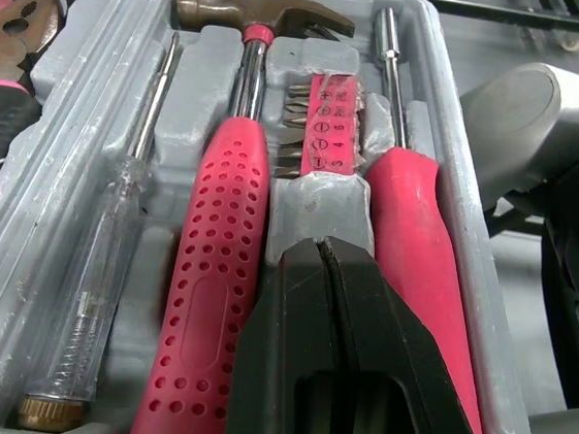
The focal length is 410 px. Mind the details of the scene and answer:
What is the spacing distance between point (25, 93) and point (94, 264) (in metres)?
0.065

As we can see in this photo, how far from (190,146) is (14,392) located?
0.242 ft

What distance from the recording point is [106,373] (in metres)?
0.086

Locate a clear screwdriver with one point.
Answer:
[103, 282]

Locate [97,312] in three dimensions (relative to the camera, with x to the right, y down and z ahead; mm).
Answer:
(-44, 22, 91)

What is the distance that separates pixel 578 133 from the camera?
0.796ft

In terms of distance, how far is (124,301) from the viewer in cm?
9.3

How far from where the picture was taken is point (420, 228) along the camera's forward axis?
0.360ft

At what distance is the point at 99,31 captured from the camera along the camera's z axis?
0.463 feet

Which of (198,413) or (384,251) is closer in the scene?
(198,413)

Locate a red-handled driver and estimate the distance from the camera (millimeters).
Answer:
(413, 240), 107 millimeters

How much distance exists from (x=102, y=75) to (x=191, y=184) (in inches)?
2.02

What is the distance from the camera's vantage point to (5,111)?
118 millimetres

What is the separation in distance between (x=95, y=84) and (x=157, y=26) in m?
0.038

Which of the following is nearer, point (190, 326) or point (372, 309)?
point (372, 309)

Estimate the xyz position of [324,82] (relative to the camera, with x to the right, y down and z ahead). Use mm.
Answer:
(12, -47, 141)

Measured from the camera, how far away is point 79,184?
0.109 m

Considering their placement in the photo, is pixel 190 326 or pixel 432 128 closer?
pixel 190 326

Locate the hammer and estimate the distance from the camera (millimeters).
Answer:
[221, 282], 95 millimeters

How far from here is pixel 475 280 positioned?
10.4 cm
